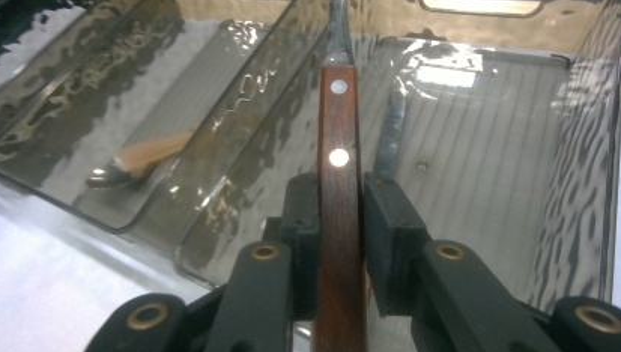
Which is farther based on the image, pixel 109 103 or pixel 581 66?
pixel 109 103

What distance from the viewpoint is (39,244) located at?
266mm

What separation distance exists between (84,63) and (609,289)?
1.288ft

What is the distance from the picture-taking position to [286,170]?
8.46 inches

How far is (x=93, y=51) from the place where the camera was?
0.31 metres

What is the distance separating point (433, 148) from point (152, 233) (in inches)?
7.44

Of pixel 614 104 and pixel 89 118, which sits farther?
pixel 89 118

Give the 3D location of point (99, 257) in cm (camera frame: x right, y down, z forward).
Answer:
(-15.9, 6.2, 24.6)

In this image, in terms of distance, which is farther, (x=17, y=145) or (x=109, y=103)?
(x=109, y=103)

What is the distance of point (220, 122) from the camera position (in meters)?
0.19

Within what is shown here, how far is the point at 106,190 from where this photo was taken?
281 mm

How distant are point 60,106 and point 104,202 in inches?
4.04

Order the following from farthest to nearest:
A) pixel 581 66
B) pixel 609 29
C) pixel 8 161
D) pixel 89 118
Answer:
pixel 89 118
pixel 8 161
pixel 581 66
pixel 609 29

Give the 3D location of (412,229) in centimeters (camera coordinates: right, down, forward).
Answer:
(2.2, 1.1, 7.0)

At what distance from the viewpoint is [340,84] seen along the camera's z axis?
9.9cm

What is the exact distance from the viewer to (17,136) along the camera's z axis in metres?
0.28

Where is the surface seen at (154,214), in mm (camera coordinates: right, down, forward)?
(-80, 20, 167)

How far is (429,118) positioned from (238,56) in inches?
8.01

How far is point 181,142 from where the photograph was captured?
0.27 m

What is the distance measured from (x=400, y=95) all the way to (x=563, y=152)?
117 mm

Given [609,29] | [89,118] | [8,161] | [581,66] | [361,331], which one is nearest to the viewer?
[361,331]

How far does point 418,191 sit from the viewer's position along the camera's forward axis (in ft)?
0.71

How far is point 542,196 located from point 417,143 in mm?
84
